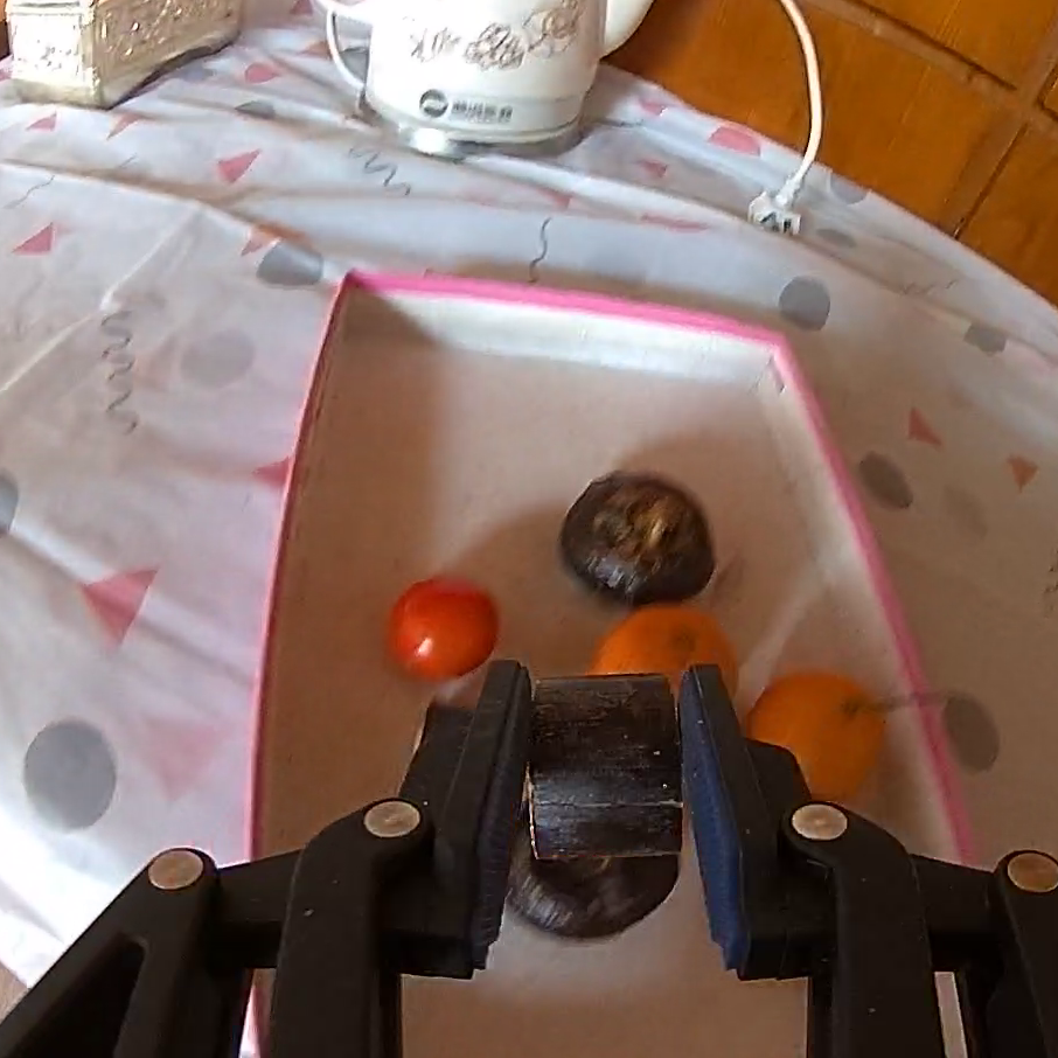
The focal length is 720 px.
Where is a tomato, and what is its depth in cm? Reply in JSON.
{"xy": [440, 631], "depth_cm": 18.0}
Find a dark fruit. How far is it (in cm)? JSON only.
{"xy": [635, 536], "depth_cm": 21.5}
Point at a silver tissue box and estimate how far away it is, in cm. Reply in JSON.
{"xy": [96, 25], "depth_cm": 30.4}
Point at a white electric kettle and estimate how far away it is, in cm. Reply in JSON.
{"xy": [499, 9], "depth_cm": 33.0}
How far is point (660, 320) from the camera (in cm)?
29.2
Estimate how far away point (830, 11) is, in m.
0.41
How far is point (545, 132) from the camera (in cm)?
41.2
